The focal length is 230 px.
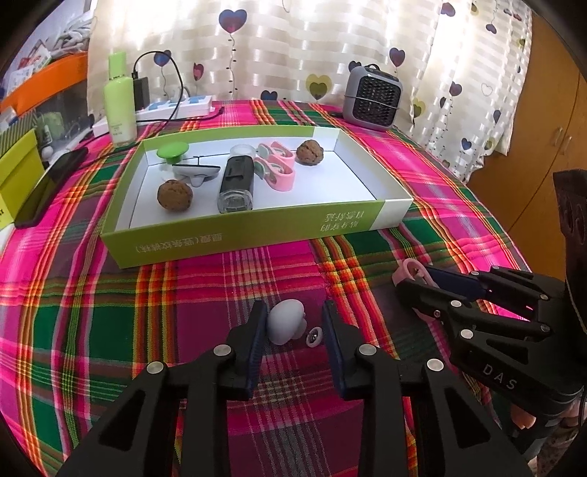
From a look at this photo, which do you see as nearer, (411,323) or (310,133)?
(411,323)

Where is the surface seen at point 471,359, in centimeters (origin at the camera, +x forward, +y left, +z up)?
(6.7, -7.9, -4.8)

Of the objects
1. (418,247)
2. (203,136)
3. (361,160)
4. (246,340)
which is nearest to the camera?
(246,340)

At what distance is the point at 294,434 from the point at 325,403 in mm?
24

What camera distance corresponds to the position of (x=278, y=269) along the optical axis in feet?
0.493

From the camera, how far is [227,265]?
145 millimetres

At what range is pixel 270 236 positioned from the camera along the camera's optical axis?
153 millimetres

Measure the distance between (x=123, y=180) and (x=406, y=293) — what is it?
0.759 ft

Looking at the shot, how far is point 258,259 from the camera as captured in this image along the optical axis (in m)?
0.153

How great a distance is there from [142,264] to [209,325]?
0.066 meters

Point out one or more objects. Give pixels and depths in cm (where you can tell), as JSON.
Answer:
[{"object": "grey mini heater", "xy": [372, 97], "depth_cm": 34.8}, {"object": "phone", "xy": [51, 184]}, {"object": "green bottle", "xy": [119, 99]}, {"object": "black bottle", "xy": [237, 184], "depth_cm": 16.9}, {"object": "small metal stud", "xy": [313, 337], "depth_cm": 12.1}, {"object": "power strip", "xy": [176, 108], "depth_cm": 29.2}]

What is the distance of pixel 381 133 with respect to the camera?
1.341 feet

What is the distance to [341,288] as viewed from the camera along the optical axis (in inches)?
5.81

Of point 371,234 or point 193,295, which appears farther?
point 371,234

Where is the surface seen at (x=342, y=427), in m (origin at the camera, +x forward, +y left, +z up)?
(0.090, -0.026, -0.094)

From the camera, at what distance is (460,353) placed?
7.5 centimetres

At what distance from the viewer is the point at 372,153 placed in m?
0.310

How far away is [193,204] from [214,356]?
0.462ft
